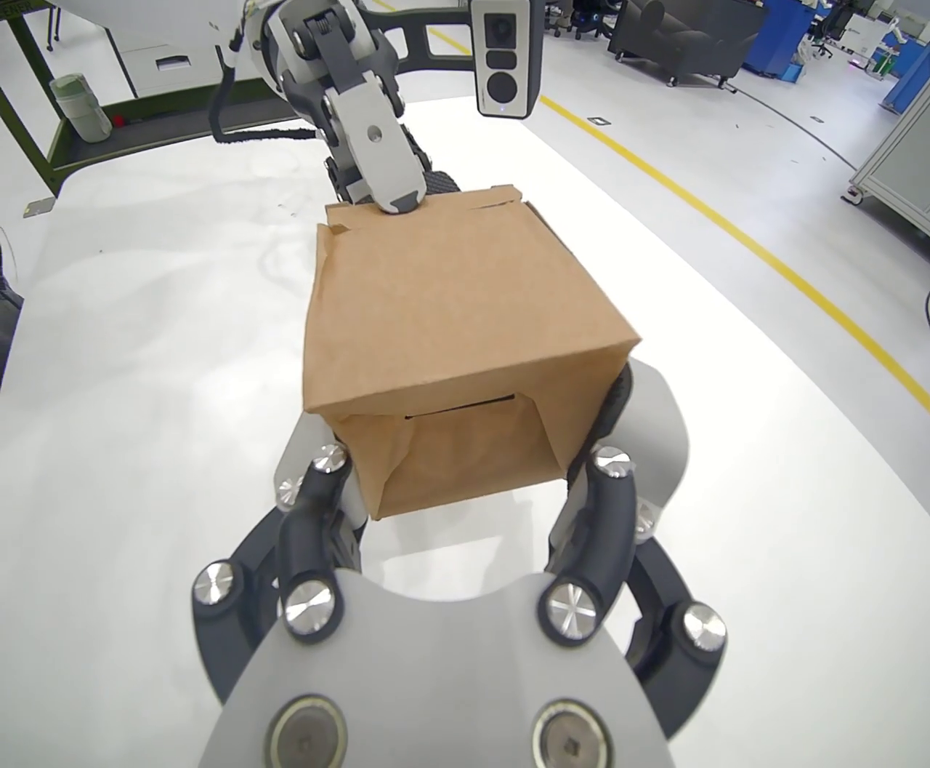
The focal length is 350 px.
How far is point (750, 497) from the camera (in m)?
0.214
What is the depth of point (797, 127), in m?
2.495
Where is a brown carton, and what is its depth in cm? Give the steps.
Location: (463, 353)
Opposite edges: (304, 368), (633, 331)
Apparent size = sqrt((633 - 304)**2 + (368 - 331)**2) = 331 px
Actual size ~ 7.9 cm
Distance from the camera = focal length * actual size / apparent size = 350 * 7.9 / 331 = 8.4 cm
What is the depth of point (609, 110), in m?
2.305
